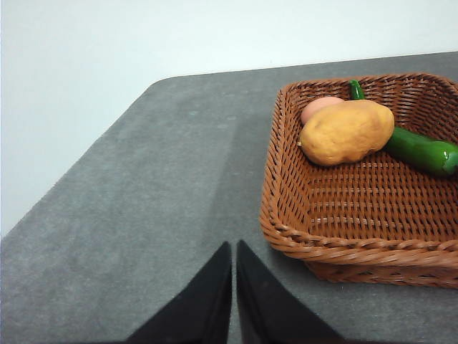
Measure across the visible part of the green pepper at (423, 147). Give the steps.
True size: about 3.3 cm
Edges: (417, 169), (427, 136)
Size in the image = sqrt((427 - 417)^2 + (169 - 136)^2) = 34 px
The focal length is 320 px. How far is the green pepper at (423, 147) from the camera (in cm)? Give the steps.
Distance = focal length * true size / size in the image = 320 * 3.3 / 34 = 31.1 cm
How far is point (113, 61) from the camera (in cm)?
73.3
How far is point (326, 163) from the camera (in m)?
0.33
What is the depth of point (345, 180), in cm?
32.2
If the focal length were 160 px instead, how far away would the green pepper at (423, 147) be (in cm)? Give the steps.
Distance = focal length * true size / size in the image = 160 * 3.3 / 34 = 15.5 cm
